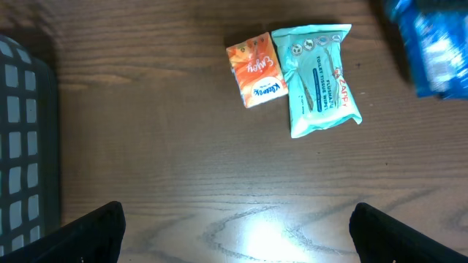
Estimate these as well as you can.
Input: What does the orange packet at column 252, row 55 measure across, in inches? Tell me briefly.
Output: The true width of the orange packet at column 252, row 55 is 2.0 inches.
